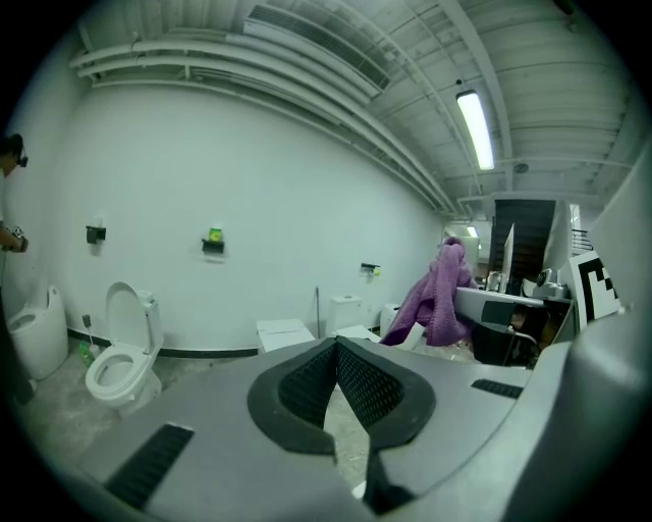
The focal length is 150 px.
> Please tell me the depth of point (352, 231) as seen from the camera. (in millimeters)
1926 millimeters.
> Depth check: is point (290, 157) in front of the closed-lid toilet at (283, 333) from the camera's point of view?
No.
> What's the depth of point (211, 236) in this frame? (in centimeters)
102.9 centimeters.
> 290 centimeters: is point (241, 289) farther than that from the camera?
No.
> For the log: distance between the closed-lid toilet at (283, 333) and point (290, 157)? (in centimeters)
163.7 centimeters.
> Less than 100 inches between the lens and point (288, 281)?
Yes.
